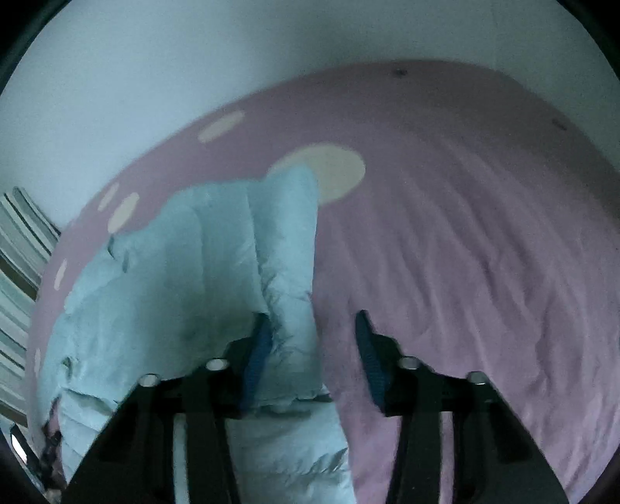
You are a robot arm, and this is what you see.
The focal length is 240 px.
the blanket located at (465, 252) camera depth - 0.161 metres
nearer item, point (332, 377) vs the jacket located at (173, 271) - point (332, 377)
camera range to point (154, 184) - 0.370 metres
point (154, 184) → the jacket located at (173, 271) length - 0.282 metres
camera range to point (141, 351) - 0.167 metres
point (364, 86) camera range - 0.365 metres
